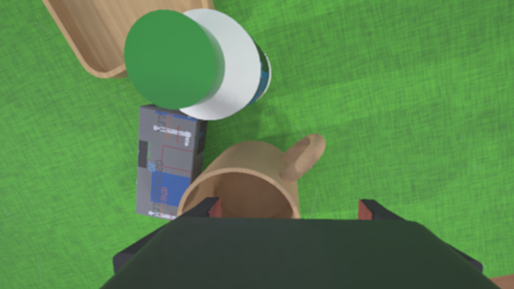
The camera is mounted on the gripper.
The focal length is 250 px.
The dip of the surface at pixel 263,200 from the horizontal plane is 0°.
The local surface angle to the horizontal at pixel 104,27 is 0°.
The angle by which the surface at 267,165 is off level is 90°.
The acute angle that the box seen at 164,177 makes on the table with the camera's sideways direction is 80°.
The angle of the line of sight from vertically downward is 16°.
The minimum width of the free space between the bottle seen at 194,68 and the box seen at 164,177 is 17 mm.
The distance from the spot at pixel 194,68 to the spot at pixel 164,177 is 137 mm.
